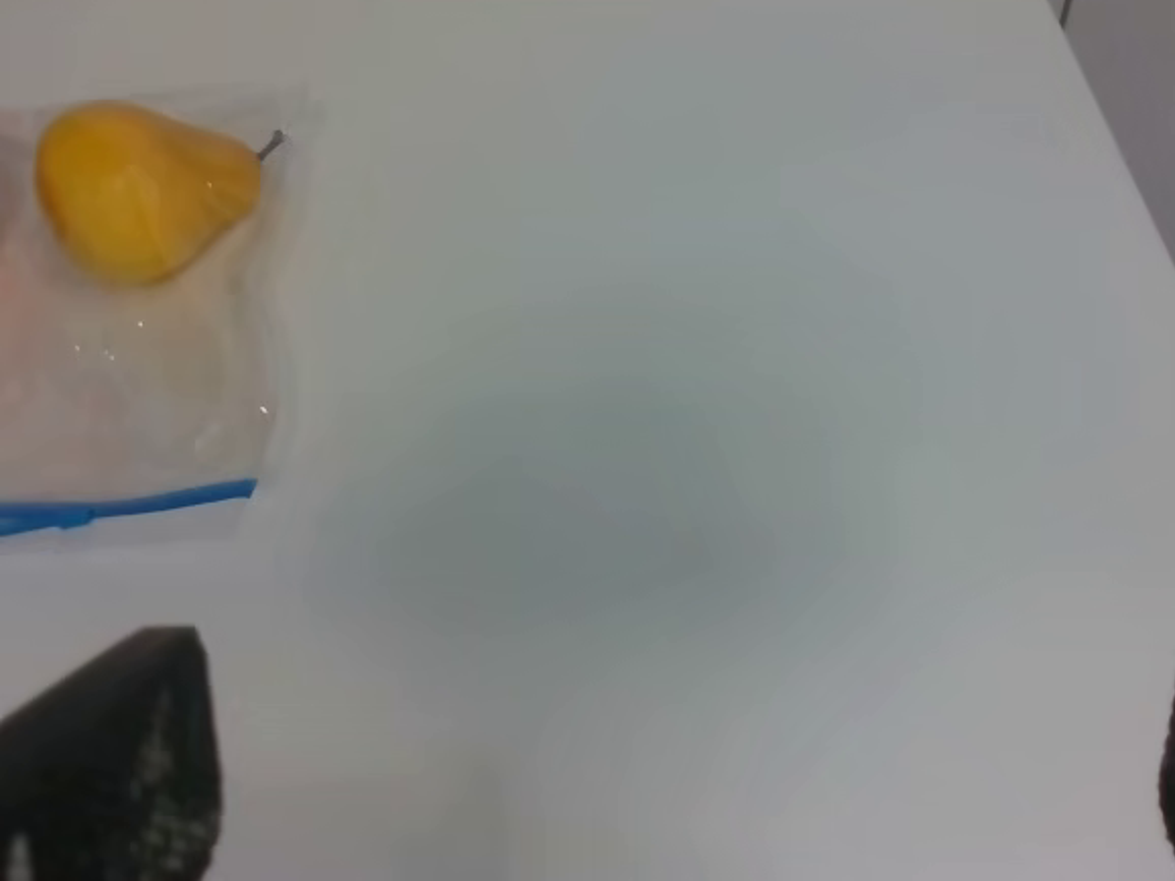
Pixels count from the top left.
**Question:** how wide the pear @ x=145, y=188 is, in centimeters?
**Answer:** Close to 8.0cm.

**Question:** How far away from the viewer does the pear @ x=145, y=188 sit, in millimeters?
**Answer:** That's 461mm.

